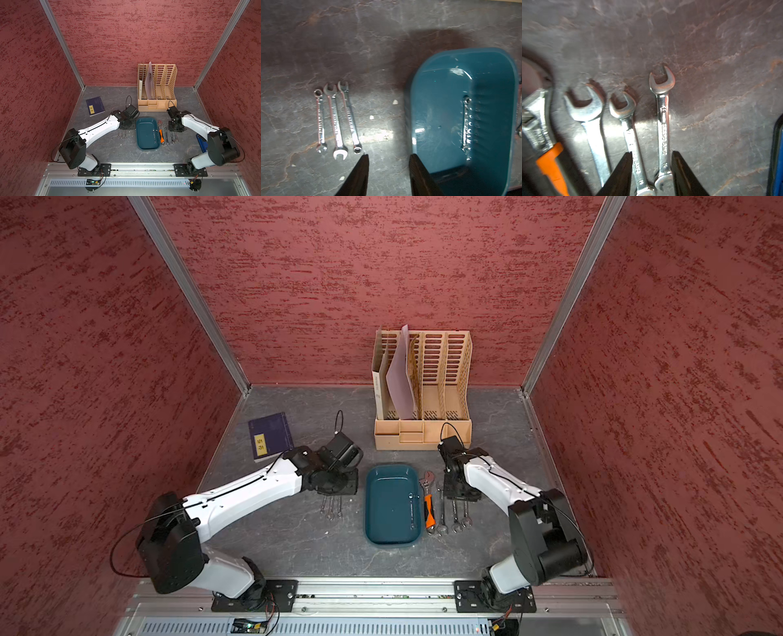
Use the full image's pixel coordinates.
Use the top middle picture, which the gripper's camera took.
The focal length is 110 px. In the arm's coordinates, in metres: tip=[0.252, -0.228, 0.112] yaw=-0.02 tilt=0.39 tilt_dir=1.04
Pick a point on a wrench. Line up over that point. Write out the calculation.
Wrench: pixel (466, 123)
Going straight down, the gripper lands at: (378, 119)
Error right in the picture ≈ 0.181 m
Error up in the picture ≈ -0.019 m
Picture right, in the arm's axes = (cos(yaw), sin(yaw)) = (cos(-0.02), sin(-0.02)) = (1.000, -0.020)
Picture up, in the arm's axes = (-sin(yaw), cos(yaw)) = (0.020, 1.000)
Move = error right × picture right + error up × picture up = 0.181 × (1.000, -0.020) + (-0.019) × (0.020, 1.000) = (0.181, -0.023) m
New position = tip + move = (0.252, -0.228) + (0.181, -0.023) = (0.433, -0.251) m
Length of the move = √(0.181² + (-0.023)²) = 0.182 m
Lined up already (within 0.02 m)? 0.182 ≥ 0.02, so no
